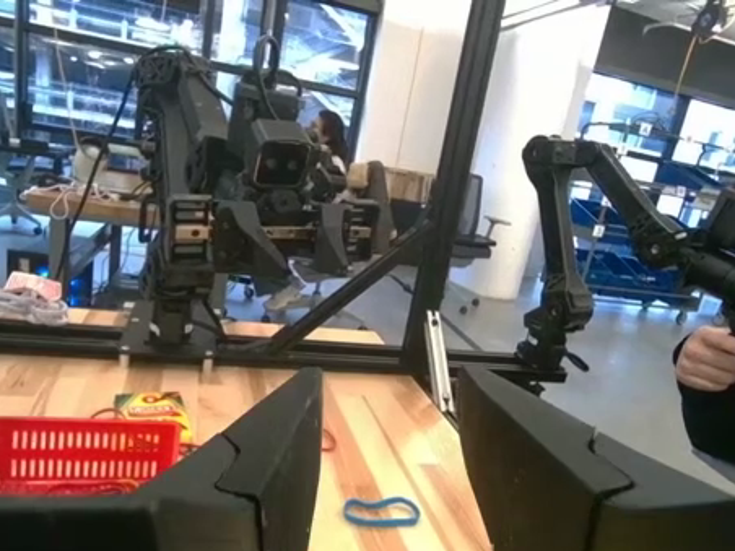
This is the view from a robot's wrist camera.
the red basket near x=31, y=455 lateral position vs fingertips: left 279 millimeters
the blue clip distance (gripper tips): 408 millimeters
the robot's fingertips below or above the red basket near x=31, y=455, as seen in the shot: above
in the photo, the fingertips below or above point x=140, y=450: above
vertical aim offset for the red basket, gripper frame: down 221 millimeters
